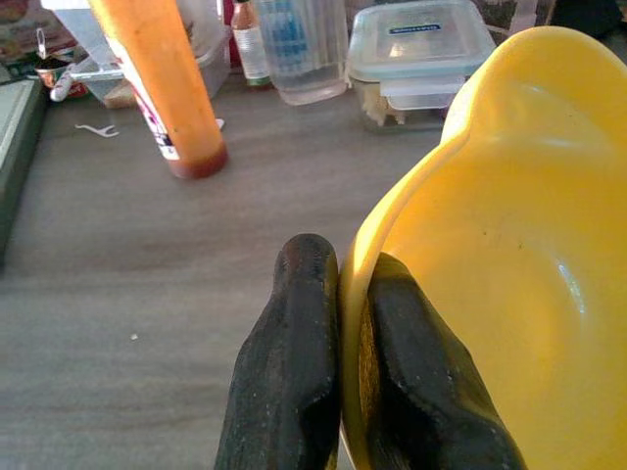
Out of the spot at pixel (27, 72) and the spot at pixel (318, 152), closest to the camera is the spot at pixel (318, 152).
Ranking the spot at pixel (252, 128) and the spot at pixel (313, 299) by depth, the farther comes out as the spot at pixel (252, 128).
Measured in 3D, the distance from the spot at pixel (586, 450) to the spot at pixel (301, 148) is 27.3 cm.
The range from the camera to the spot at pixel (301, 148) is 33.8 cm.
The range from the camera to the spot at pixel (586, 450) is 12.5 cm.
The z-distance from the camera to the spot at pixel (206, 246) is 27.2 cm.
